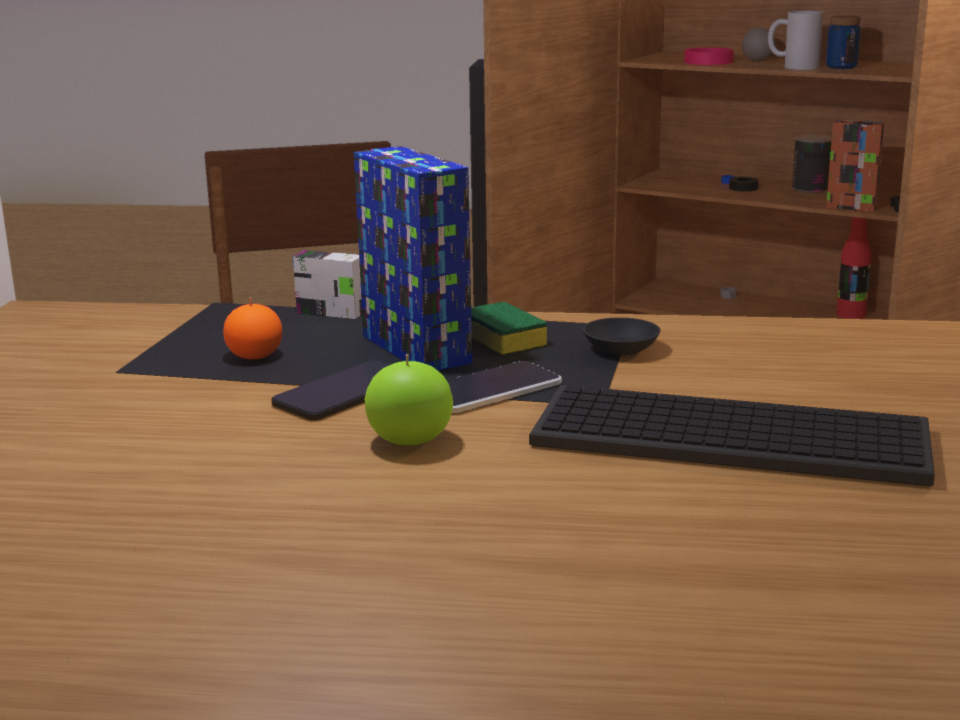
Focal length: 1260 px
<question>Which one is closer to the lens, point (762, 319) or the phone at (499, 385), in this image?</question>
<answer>The phone at (499, 385)</answer>
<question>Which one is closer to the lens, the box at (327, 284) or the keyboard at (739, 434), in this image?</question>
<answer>The keyboard</answer>
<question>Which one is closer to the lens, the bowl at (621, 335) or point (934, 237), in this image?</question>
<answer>The bowl at (621, 335)</answer>
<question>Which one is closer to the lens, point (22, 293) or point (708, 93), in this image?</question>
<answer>Point (708, 93)</answer>
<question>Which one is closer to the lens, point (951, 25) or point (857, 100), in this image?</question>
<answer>Point (951, 25)</answer>
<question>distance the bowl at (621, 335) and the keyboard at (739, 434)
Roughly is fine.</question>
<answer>About 1 ft</answer>
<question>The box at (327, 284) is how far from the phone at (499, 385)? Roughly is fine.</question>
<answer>About 1 ft</answer>
